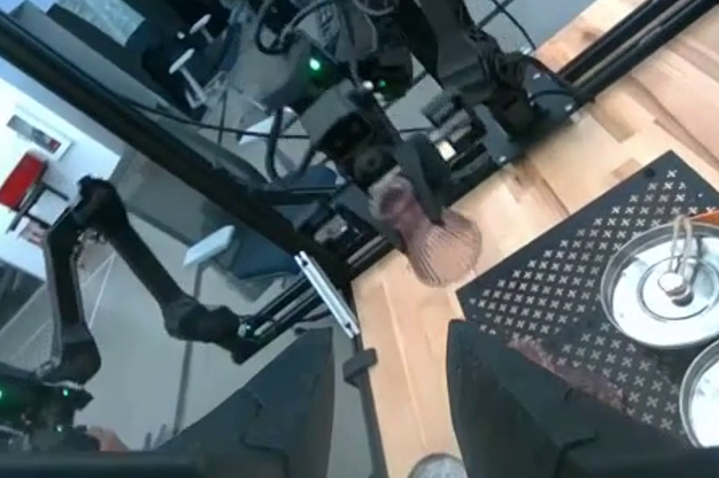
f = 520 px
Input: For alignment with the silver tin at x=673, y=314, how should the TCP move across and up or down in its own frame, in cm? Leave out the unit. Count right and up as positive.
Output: [16.5, -7.1]
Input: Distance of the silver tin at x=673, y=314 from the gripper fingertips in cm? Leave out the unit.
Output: 23.5
